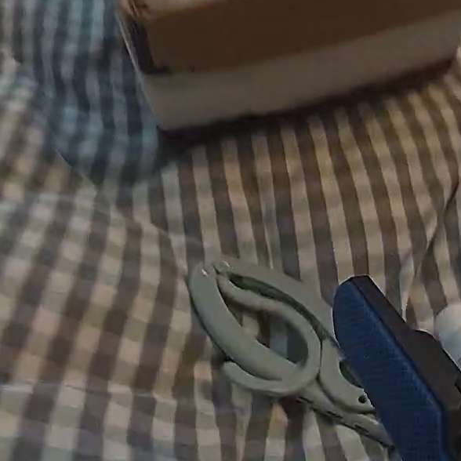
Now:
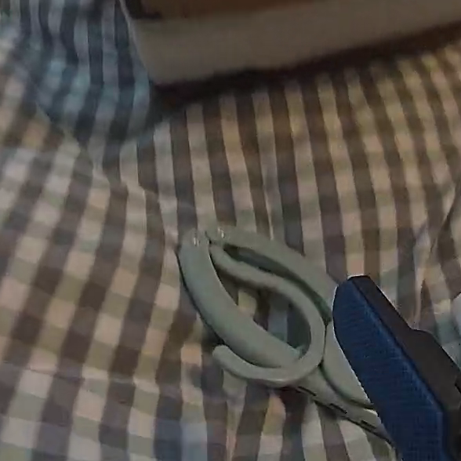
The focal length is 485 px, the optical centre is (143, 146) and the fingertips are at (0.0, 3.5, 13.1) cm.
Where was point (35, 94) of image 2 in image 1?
[53, 140]
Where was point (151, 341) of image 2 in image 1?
[167, 360]
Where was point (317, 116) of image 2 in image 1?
[311, 155]
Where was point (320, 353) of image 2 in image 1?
[317, 366]
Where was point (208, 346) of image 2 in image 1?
[217, 363]
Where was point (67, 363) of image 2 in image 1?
[94, 380]
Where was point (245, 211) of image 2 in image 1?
[246, 243]
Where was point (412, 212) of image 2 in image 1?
[398, 241]
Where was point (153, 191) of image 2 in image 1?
[164, 228]
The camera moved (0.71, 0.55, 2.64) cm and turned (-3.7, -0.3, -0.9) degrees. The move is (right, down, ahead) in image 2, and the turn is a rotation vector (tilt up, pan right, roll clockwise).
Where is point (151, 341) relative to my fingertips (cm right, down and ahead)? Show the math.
Match in image 1: (167, 360)
Lens distortion: too large to triangulate
Estimated depth ≈ 17.4 cm
Right of the camera ≈ 0.3 cm
Down from the camera ≈ 7.4 cm
Offset = (right, down, depth) - fingertips = (0.3, 7.4, 17.4) - (0.0, 3.5, 13.1) = (0.3, 3.9, 4.3) cm
If I closed now, would that point be between the fingertips? no
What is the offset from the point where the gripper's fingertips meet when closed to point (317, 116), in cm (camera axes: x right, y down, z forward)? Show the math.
Match in image 1: (311, 155)
Lens distortion: too large to triangulate
Estimated depth ≈ 24.9 cm
Right of the camera ≈ 9.4 cm
Down from the camera ≈ -1.6 cm
Offset = (right, down, depth) - fingertips = (9.4, -1.6, 24.9) - (0.0, 3.5, 13.1) = (9.4, -5.1, 11.8) cm
If I closed now, would that point be between the fingertips? no
